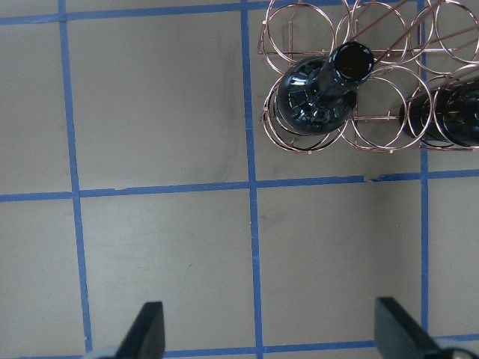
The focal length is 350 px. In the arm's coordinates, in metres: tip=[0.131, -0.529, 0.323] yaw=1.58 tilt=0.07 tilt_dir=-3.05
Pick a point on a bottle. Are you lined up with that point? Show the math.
Bottle: at (316, 95)
Where the gripper would land: (252, 216)
Offset right in the image ≈ 0.049 m
Offset up in the image ≈ 0.123 m
Image right, in the arm's axes = (cos(yaw), sin(yaw)) = (cos(1.58), sin(1.58)) = (-0.009, 1.000)
Image up, in the arm's axes = (-sin(yaw), cos(yaw)) = (-1.000, -0.009)
Move = offset right · image right + offset up · image up = 0.049 · (-0.009, 1.000) + 0.123 · (-1.000, -0.009) = (-0.123, 0.048) m
New position = tip + move = (0.131, -0.529) + (-0.123, 0.048) = (0.008, -0.481) m
Distance to move = √((-0.123)² + 0.048²) = 0.132 m
Lined up (within 0.02 m)? 0.132 ≥ 0.02, so no
